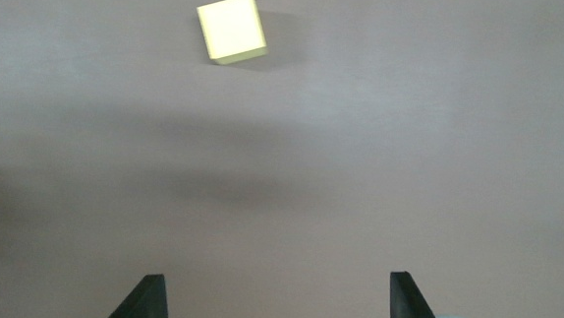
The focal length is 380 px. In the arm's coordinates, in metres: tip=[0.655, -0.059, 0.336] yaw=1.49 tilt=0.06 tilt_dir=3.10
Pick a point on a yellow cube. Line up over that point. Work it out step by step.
Yellow cube: pixel (230, 21)
Going straight down, the gripper lands at: (294, 170)
Error right in the image ≈ -0.068 m
Error up in the image ≈ 0.179 m
Image right, in the arm's axes = (cos(yaw), sin(yaw)) = (cos(1.49), sin(1.49)) = (0.081, 0.997)
Image up, in the arm's axes = (-sin(yaw), cos(yaw)) = (-0.997, 0.081)
Move = error right × image right + error up × image up = -0.068 × (0.081, 0.997) + 0.179 × (-0.997, 0.081) = (-0.184, -0.053) m
Target = tip + move = (0.655, -0.059) + (-0.184, -0.053) = (0.471, -0.112) m
Distance to move = √((-0.184)² + (-0.053)²) = 0.191 m
Lined up before moving (within 0.02 m)? 0.191 ≥ 0.02, so no
